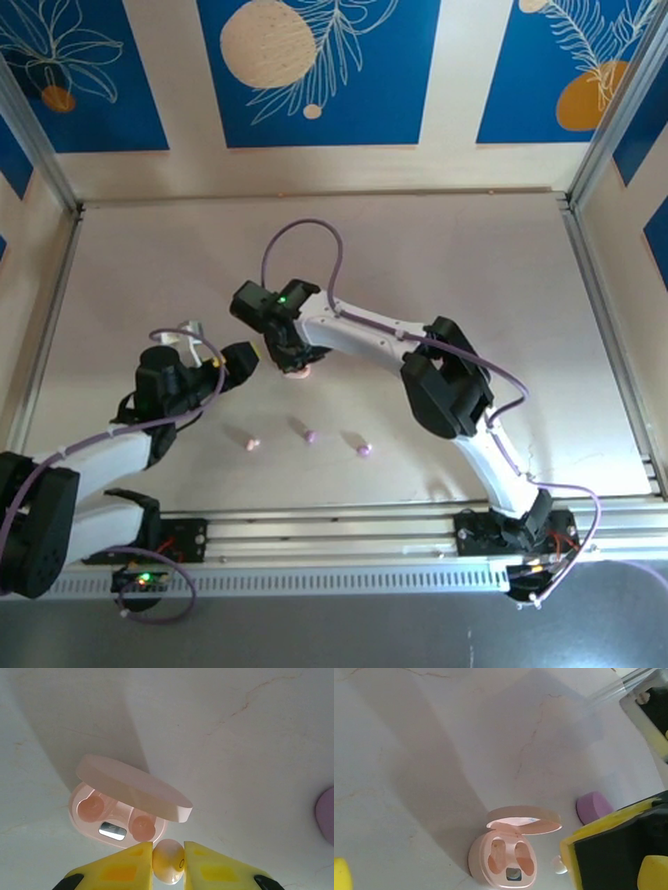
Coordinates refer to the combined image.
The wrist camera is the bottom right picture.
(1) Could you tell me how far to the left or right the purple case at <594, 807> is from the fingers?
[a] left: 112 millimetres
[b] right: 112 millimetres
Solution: b
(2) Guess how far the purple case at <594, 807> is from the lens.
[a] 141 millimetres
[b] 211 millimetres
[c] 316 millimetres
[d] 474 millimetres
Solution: c
